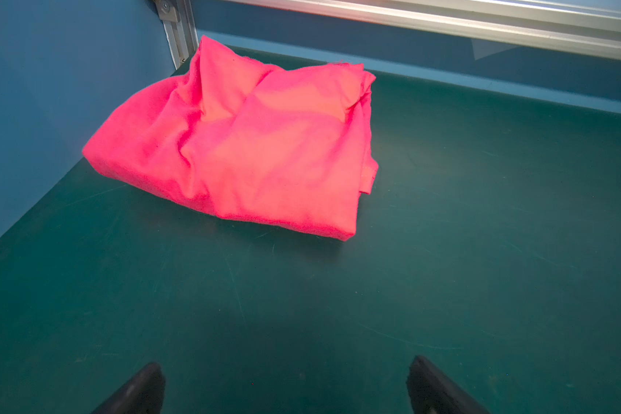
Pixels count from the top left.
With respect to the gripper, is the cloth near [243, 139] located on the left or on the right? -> Left
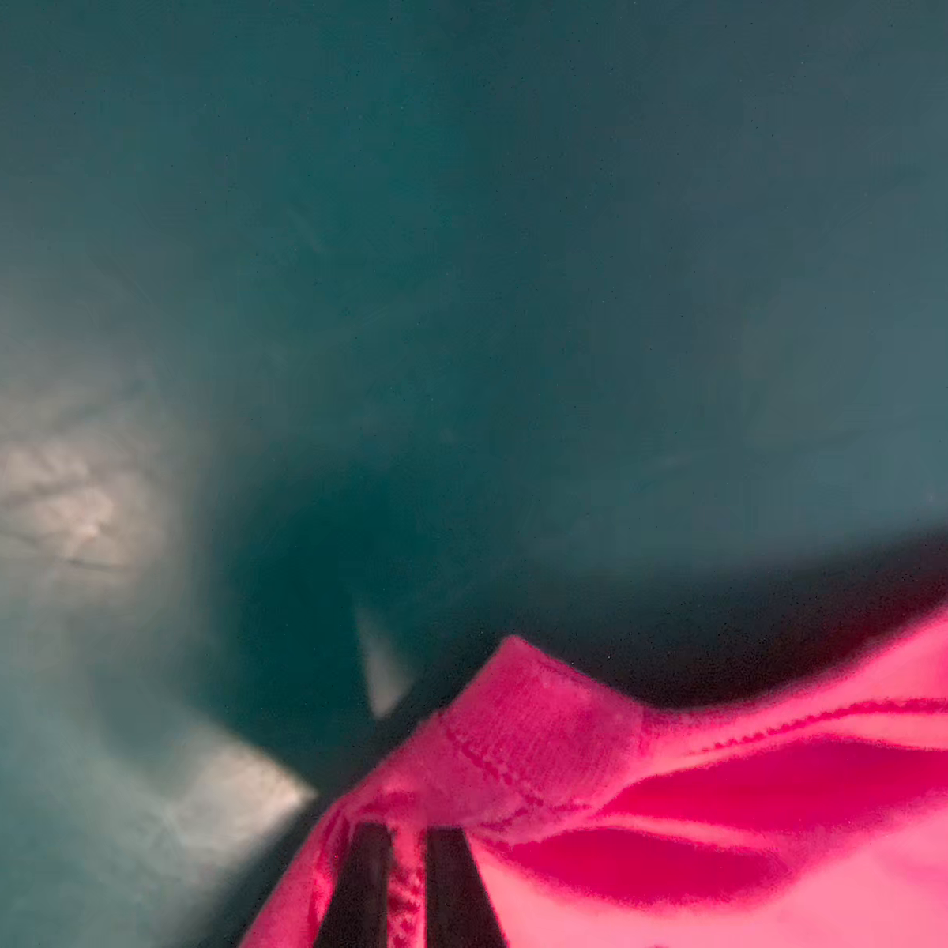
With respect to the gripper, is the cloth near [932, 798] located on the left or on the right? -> Right
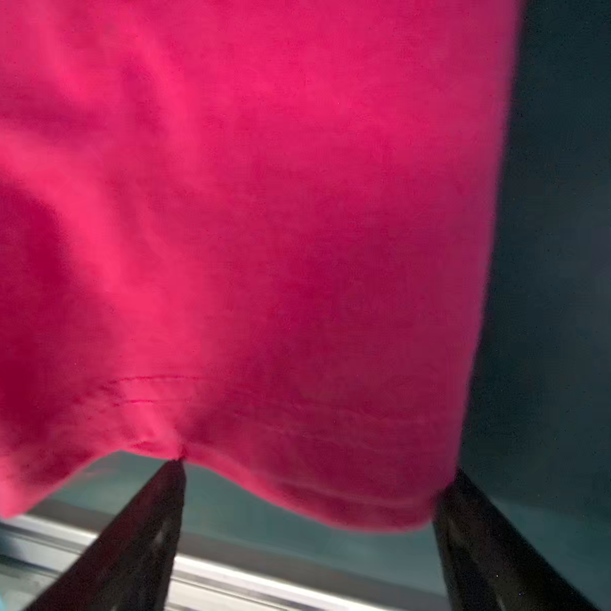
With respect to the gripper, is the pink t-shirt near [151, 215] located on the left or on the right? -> Left
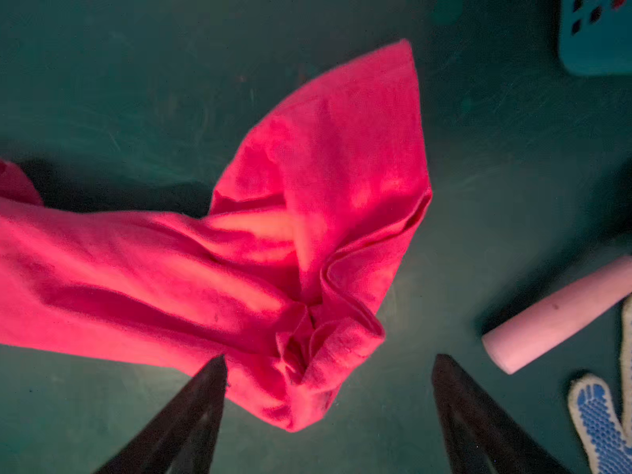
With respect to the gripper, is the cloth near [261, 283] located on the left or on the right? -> Left
